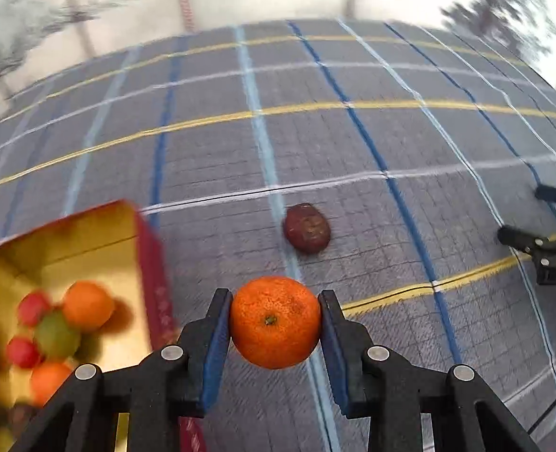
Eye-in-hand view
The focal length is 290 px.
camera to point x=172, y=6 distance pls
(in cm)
Approximately 65.5 centimetres.
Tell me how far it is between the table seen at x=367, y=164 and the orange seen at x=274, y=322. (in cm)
Approximately 20.0 centimetres.
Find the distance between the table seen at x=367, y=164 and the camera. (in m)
Approximately 0.257 metres.
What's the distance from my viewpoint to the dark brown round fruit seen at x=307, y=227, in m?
Approximately 0.196 metres.
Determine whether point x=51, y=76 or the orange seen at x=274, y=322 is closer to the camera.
The orange seen at x=274, y=322.
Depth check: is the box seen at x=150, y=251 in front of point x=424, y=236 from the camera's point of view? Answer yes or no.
Yes.
